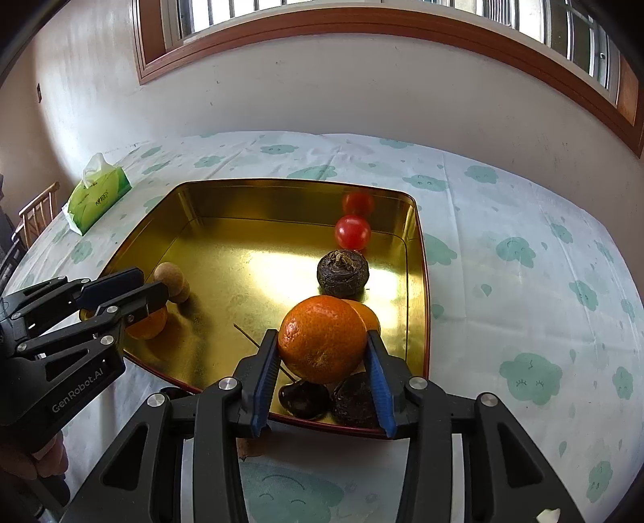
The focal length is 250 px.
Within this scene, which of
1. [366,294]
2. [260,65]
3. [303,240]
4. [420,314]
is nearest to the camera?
[420,314]

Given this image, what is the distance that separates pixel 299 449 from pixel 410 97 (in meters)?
0.582

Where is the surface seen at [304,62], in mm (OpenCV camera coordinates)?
(-38, -471, 404)

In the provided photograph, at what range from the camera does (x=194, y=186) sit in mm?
222

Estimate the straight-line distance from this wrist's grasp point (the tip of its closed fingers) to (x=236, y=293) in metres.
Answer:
0.094

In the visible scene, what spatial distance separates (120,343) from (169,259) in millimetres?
152

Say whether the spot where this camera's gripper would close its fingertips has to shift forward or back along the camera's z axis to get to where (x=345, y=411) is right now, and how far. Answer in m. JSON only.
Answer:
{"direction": "back", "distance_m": 0.019}

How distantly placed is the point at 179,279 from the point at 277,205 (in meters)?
0.114

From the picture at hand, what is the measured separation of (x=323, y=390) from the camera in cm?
12.4

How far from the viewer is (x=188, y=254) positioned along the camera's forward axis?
220 mm

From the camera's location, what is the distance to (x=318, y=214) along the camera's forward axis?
0.746ft

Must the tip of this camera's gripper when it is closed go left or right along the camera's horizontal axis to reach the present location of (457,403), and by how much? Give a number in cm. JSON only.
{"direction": "right", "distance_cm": 4.5}

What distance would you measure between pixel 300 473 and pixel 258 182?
22.8 cm

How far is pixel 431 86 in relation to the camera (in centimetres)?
36.2

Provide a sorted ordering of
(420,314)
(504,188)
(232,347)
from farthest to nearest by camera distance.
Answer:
(504,188)
(232,347)
(420,314)

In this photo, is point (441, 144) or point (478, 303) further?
point (441, 144)

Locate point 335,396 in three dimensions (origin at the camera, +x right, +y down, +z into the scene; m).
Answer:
(0.008, 0.066, 0.122)

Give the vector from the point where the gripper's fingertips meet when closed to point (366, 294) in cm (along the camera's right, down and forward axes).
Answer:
(3.3, -2.0, 5.6)

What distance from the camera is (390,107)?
1.412ft

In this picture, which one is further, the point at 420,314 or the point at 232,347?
the point at 232,347

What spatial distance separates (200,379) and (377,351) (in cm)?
12.3

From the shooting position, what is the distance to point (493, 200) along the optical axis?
27.5 cm

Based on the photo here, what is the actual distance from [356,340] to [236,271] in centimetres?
13.8

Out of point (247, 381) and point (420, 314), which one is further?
point (420, 314)

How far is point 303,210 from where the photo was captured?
228mm

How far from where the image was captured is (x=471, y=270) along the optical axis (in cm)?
19.7

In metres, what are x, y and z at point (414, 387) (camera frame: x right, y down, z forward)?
(0.031, 0.038, 0.073)
